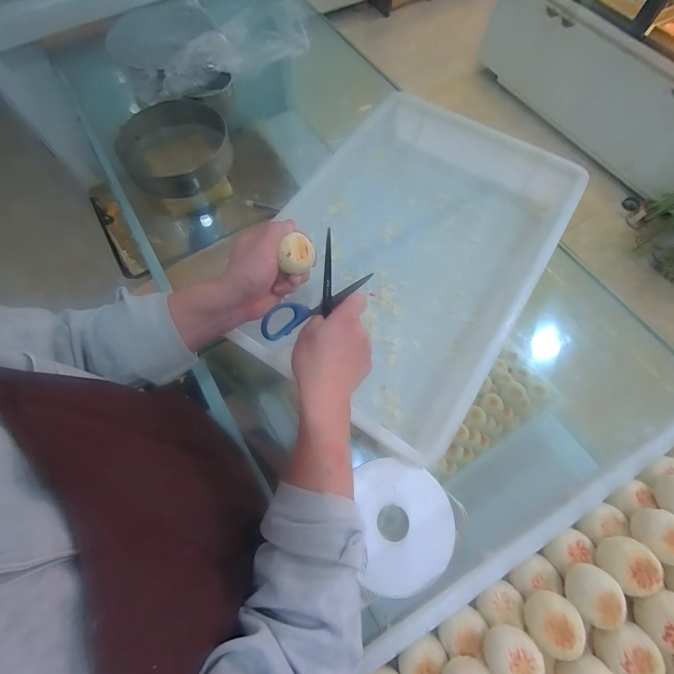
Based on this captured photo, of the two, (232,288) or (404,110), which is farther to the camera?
(404,110)

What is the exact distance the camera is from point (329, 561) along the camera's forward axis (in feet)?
0.856

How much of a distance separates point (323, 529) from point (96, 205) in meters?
1.215

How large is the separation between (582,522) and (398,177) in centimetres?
57.9

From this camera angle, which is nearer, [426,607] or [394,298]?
[426,607]

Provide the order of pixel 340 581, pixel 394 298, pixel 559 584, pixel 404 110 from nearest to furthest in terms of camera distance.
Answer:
pixel 340 581, pixel 559 584, pixel 394 298, pixel 404 110

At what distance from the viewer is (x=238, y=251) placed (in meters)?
0.336

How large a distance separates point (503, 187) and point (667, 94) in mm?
1828

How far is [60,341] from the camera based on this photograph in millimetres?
324

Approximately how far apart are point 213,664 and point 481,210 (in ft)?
2.234

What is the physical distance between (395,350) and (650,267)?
200.9cm

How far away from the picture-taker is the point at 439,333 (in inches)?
19.62

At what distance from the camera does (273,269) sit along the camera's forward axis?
0.339 metres

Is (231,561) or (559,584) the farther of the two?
(559,584)

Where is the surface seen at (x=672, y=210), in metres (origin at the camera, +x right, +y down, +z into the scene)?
(1.534, -0.578, 1.491)

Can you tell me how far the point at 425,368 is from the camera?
1.578 feet

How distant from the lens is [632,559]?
0.303 metres

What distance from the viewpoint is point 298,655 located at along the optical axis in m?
0.228

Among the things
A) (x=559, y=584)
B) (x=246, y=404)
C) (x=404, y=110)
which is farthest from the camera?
(x=246, y=404)

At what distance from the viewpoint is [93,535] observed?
0.603 feet

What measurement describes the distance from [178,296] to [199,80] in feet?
1.804

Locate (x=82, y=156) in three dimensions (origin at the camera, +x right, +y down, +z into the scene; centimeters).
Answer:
(-73.7, -52.2, 92.4)

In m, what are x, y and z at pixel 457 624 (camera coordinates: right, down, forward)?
(0.118, 0.284, 0.311)
